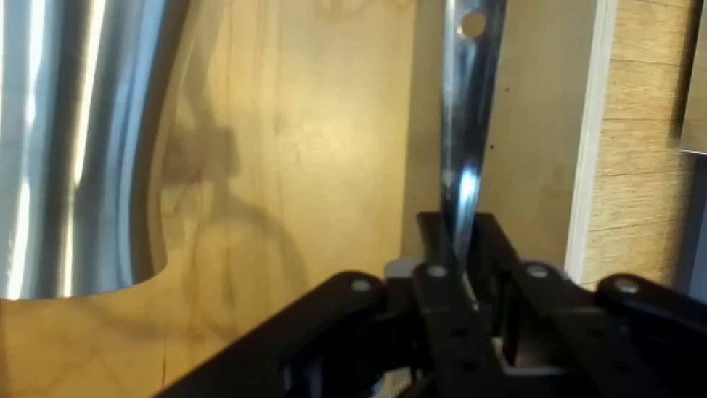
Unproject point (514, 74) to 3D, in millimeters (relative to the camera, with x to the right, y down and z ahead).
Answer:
(79, -61, 261)

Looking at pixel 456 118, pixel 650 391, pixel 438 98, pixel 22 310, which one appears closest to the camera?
pixel 650 391

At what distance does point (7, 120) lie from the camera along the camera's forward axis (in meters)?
0.149

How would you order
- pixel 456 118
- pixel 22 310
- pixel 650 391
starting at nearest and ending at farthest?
pixel 650 391, pixel 456 118, pixel 22 310

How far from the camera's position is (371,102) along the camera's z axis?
276 millimetres

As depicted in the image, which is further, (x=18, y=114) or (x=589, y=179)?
(x=589, y=179)

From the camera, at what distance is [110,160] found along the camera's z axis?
16.7 cm

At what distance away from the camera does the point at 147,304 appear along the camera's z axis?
247 millimetres

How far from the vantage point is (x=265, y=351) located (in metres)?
0.097

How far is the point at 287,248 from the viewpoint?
0.274 m

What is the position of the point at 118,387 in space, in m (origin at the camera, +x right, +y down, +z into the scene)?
(-0.109, 0.087, 0.249)

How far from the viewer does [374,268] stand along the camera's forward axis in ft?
0.988

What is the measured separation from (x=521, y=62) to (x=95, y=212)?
197 mm

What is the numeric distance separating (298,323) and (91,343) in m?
0.175

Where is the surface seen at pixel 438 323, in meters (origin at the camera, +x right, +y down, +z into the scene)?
(0.016, 0.023, 0.099)

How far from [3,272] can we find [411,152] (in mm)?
198

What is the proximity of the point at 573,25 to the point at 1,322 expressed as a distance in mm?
271

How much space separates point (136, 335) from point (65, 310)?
0.033m

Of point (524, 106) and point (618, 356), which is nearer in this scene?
point (618, 356)

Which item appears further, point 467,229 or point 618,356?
point 467,229

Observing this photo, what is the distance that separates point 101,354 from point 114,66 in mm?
144

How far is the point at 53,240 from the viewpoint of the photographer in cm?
16.2

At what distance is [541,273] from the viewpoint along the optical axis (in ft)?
0.416
